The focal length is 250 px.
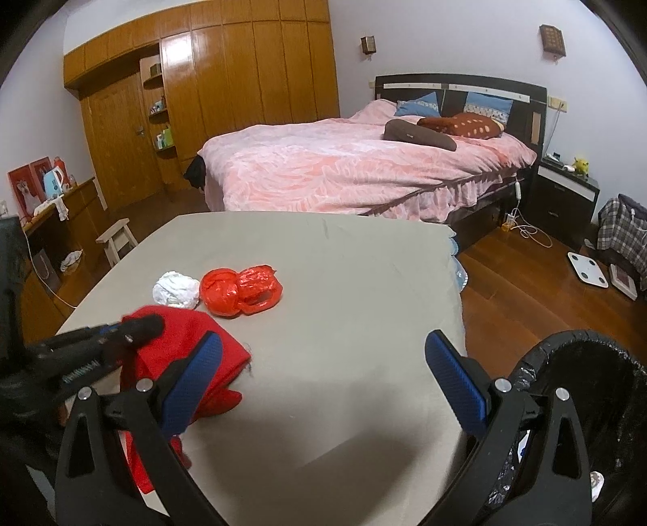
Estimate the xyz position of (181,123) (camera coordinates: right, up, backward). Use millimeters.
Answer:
(-1659, 1653, -2186)

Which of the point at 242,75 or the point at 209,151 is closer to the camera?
the point at 209,151

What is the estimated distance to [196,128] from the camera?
2.315m

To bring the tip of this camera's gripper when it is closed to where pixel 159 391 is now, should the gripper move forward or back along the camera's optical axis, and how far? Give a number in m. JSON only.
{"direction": "back", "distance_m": 0.068}

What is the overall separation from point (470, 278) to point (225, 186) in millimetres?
1020

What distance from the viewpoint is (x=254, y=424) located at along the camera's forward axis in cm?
15.4

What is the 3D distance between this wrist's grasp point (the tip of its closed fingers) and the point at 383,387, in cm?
8.6

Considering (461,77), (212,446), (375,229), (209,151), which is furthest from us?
(461,77)

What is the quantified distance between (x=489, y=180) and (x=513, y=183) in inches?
14.21

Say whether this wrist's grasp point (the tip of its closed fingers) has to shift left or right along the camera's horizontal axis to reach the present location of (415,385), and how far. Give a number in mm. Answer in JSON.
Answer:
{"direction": "right", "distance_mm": 71}

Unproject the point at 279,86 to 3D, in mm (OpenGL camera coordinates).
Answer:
(-577, 2287, -2535)

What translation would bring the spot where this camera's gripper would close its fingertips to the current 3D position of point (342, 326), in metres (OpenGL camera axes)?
(0.016, -0.021, -0.099)

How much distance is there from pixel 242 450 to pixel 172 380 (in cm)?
11.6

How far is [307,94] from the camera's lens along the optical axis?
276.4cm

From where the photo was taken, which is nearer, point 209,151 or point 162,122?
point 209,151

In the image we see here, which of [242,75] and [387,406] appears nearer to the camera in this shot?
[387,406]

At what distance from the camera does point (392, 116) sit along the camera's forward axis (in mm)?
1878

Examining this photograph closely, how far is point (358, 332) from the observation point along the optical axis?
0.220 metres

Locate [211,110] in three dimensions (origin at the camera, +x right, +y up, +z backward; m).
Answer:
(-1.335, 1.830, -2.289)

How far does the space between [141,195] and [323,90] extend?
2925mm

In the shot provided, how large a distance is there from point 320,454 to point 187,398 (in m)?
0.113

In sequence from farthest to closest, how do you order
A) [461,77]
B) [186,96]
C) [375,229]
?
[186,96] > [461,77] > [375,229]

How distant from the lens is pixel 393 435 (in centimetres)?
13.9

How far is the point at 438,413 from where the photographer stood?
0.147 meters

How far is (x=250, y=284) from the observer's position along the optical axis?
9.38 inches

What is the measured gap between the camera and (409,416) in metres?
0.150

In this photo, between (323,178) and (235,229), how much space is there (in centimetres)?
32.3
